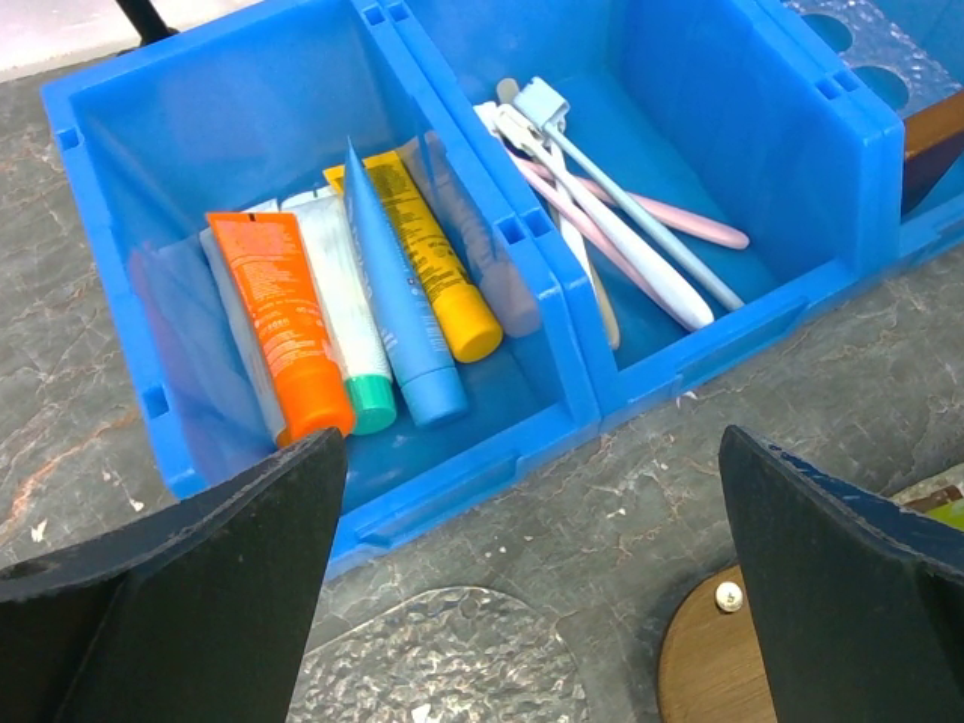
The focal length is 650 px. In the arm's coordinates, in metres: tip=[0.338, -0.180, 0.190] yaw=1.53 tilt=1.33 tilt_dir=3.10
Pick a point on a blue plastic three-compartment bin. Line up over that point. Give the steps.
Blue plastic three-compartment bin: pixel (728, 116)
Spot straight below the gripper: (544, 564)
Offset right in the picture ≈ 0.098 m
Offset up in the picture ≈ 0.213 m
Picture right, in the arm's axes = (cos(yaw), sin(yaw)) = (cos(1.53), sin(1.53)) = (0.041, 0.999)
Picture up, in the arm's axes = (-sin(yaw), cos(yaw)) = (-0.999, 0.041)
Move = offset right × picture right + offset up × picture up = 0.098 × (0.041, 0.999) + 0.213 × (-0.999, 0.041) = (-0.209, 0.107) m
New position = tip + move = (0.338, -0.180) + (-0.209, 0.107) = (0.129, -0.073) m
Length of the move = √((-0.209)² + 0.107²) = 0.235 m
Already lined up (within 0.02 m)? 0.235 ≥ 0.02, so no
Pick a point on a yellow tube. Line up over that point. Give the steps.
Yellow tube: pixel (470, 327)
Spot straight below the gripper: (544, 564)
Offset right in the picture ≈ -0.034 m
Offset up in the picture ≈ 0.108 m
Picture right, in the arm's axes = (cos(yaw), sin(yaw)) = (cos(1.53), sin(1.53)) = (0.041, 0.999)
Picture up, in the arm's axes = (-sin(yaw), cos(yaw)) = (-0.999, 0.041)
Move = offset right × picture right + offset up × picture up = -0.034 × (0.041, 0.999) + 0.108 × (-0.999, 0.041) = (-0.109, -0.030) m
New position = tip + move = (0.338, -0.180) + (-0.109, -0.030) = (0.229, -0.210) m
Length of the move = √((-0.109)² + (-0.030)²) = 0.113 m
Already lined up (within 0.02 m)? 0.113 ≥ 0.02, so no
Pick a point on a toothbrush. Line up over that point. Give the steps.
Toothbrush: pixel (541, 104)
Spot straight below the gripper: (544, 564)
Offset right in the picture ≈ 0.002 m
Offset up in the picture ≈ 0.243 m
Picture right, in the arm's axes = (cos(yaw), sin(yaw)) = (cos(1.53), sin(1.53)) = (0.041, 0.999)
Picture up, in the arm's axes = (-sin(yaw), cos(yaw)) = (-0.999, 0.041)
Move = offset right × picture right + offset up × picture up = 0.002 × (0.041, 0.999) + 0.243 × (-0.999, 0.041) = (-0.243, 0.012) m
New position = tip + move = (0.338, -0.180) + (-0.243, 0.012) = (0.095, -0.168) m
Length of the move = √((-0.243)² + 0.012²) = 0.243 m
Already lined up (within 0.02 m)? 0.243 ≥ 0.02, so no
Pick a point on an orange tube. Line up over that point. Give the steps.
Orange tube: pixel (256, 237)
Spot straight below the gripper: (544, 564)
Offset right in the picture ≈ -0.148 m
Offset up in the picture ≈ 0.159 m
Picture right, in the arm's axes = (cos(yaw), sin(yaw)) = (cos(1.53), sin(1.53)) = (0.041, 0.999)
Picture up, in the arm's axes = (-sin(yaw), cos(yaw)) = (-0.999, 0.041)
Move = offset right × picture right + offset up × picture up = -0.148 × (0.041, 0.999) + 0.159 × (-0.999, 0.041) = (-0.165, -0.141) m
New position = tip + move = (0.338, -0.180) + (-0.165, -0.141) = (0.173, -0.321) m
Length of the move = √((-0.165)² + (-0.141)²) = 0.217 m
Already lined up (within 0.02 m)? 0.217 ≥ 0.02, so no
